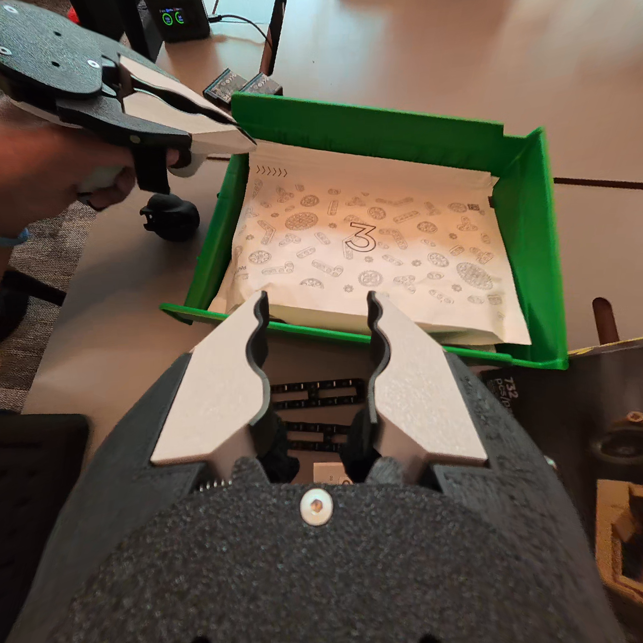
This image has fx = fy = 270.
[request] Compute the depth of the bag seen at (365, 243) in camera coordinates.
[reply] 24.3cm.
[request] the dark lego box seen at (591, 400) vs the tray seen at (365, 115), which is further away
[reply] The tray.
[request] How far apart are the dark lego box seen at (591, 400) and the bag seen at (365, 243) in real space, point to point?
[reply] 18.9cm.
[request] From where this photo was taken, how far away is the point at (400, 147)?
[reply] 26.5cm.
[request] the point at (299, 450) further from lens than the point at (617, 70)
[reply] No.
